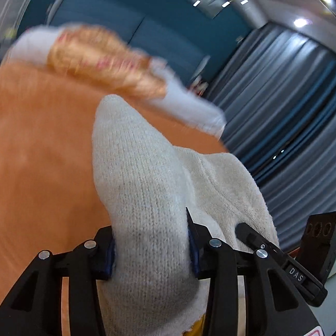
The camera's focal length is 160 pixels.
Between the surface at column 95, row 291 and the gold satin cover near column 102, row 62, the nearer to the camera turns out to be the surface at column 95, row 291.
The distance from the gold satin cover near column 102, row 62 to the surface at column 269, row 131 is 1.55 metres.
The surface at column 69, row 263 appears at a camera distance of 0.06 metres.
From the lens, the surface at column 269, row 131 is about 1.35 metres away.
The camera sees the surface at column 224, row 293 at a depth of 0.05 metres.
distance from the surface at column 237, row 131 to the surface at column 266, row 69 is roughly 0.90 metres
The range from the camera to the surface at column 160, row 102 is 0.90 metres.
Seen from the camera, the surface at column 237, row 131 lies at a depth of 1.63 metres.
